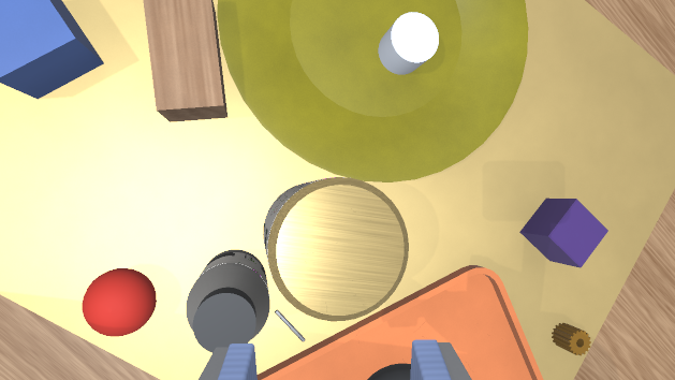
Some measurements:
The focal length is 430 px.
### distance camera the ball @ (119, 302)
26.0 cm

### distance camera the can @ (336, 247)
21.6 cm

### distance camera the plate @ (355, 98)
32.8 cm

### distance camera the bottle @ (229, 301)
21.1 cm

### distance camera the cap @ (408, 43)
30.3 cm

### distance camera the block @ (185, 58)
26.7 cm

